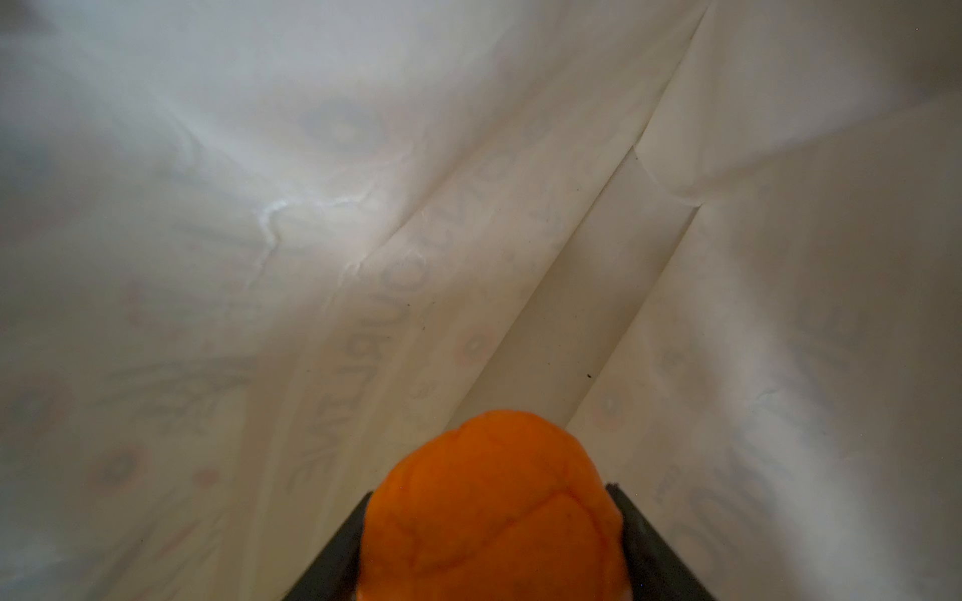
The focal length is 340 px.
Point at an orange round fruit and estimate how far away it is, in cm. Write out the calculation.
Position in the image: (492, 518)
Edges: (368, 505), (615, 505)
Size in pixels = 615 - 368 = 247 px
True size ≈ 5.4 cm
Distance = focal length · true size / size in pixels = 340 · 5.4 / 247 = 7.4 cm
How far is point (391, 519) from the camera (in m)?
0.070
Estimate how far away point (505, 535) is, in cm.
6.8
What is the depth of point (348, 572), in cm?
6.4
